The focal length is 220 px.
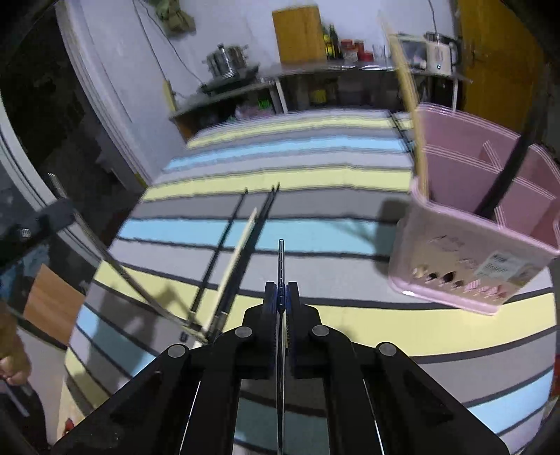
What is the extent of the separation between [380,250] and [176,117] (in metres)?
1.478

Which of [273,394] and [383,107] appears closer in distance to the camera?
[273,394]

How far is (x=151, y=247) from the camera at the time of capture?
1.022 ft

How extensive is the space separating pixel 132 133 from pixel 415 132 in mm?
1360

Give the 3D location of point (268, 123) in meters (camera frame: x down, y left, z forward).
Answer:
(-0.276, 0.023, 0.487)

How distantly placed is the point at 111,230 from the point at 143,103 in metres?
1.451

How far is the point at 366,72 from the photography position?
1.012m

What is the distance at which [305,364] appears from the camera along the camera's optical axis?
64mm

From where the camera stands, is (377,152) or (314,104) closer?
(377,152)

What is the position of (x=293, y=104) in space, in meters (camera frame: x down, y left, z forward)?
(-0.858, -0.100, 1.240)

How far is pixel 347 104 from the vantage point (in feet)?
3.923

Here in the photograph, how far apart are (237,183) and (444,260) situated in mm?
311

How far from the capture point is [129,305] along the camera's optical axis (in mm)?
250

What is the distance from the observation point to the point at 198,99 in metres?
1.137

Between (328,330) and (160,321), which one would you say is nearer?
(328,330)

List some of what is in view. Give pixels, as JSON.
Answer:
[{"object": "pink utensil holder", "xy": [466, 252]}]

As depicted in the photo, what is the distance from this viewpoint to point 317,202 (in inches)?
10.80

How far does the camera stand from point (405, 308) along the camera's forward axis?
166mm
